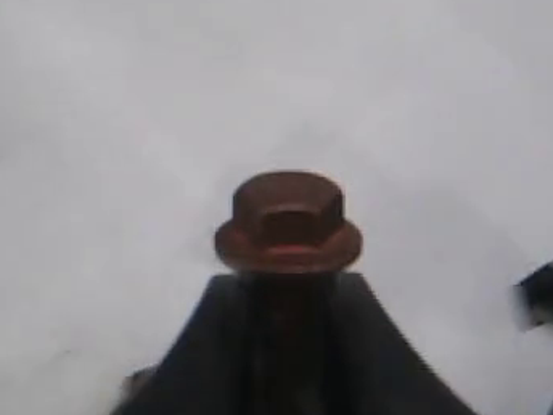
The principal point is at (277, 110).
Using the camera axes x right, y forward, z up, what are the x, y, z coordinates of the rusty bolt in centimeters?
(0.1, 9.9, -1.4)
